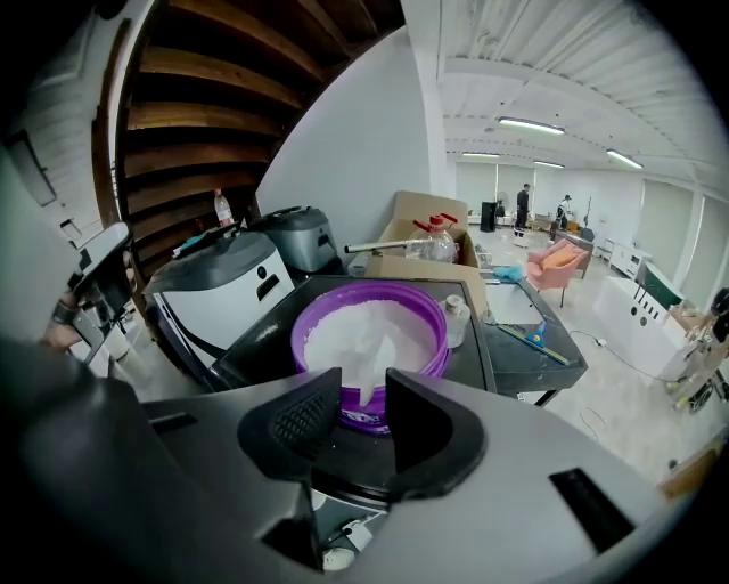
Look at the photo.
### Out of the purple tub and the spot at pixel column 375, row 171, which is closer in? Return JSON.
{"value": "purple tub"}

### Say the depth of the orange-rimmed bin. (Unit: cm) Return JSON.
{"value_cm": null}

